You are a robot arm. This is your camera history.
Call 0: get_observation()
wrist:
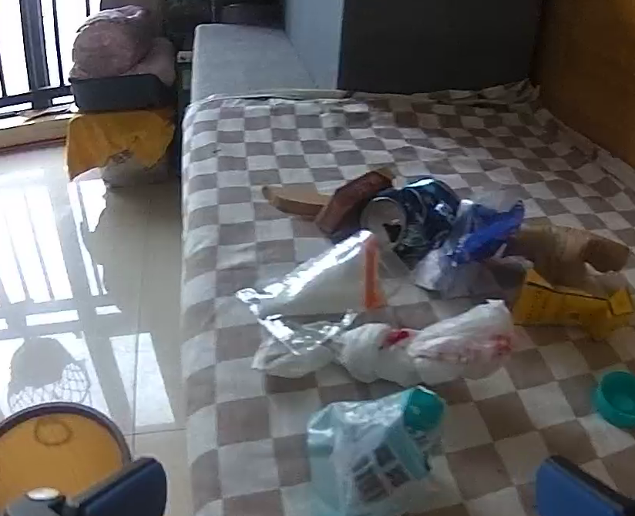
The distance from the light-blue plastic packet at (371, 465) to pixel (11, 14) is 94.0 inches.
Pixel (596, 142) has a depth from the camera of 32.0 inches.
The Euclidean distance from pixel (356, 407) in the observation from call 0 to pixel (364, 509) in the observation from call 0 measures 2.8 inches.
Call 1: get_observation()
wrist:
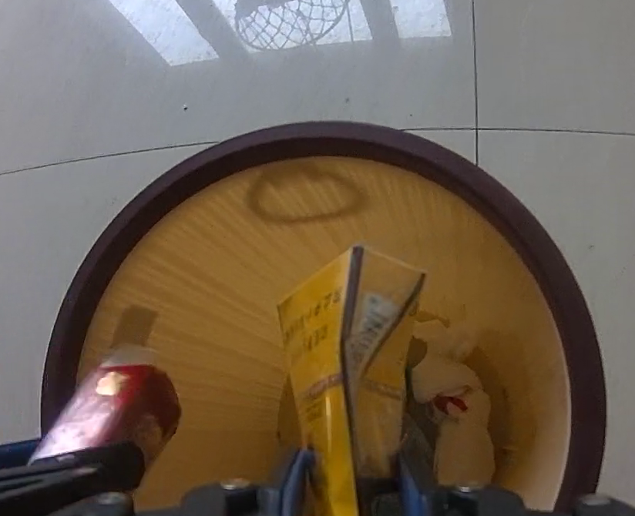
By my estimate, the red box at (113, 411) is 7.6 inches from the camera.
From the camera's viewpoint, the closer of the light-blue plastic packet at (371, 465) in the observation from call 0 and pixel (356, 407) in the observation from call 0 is the light-blue plastic packet at (371, 465) in the observation from call 0.
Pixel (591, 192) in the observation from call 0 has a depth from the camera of 28.0 inches.
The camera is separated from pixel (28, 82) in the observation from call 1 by 29.0 inches.
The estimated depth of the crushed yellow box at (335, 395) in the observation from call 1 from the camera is 4.8 inches.
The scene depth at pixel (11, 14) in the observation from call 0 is 77.3 inches.
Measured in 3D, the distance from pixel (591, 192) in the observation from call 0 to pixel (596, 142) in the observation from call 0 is 6.0 inches.
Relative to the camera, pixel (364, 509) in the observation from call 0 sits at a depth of 12.2 inches.
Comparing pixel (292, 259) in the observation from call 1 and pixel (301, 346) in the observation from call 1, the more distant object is pixel (292, 259) in the observation from call 1.
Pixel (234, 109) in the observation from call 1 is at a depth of 23.7 inches.
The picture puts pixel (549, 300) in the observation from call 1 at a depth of 8.0 inches.
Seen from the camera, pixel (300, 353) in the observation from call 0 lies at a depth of 16.7 inches.
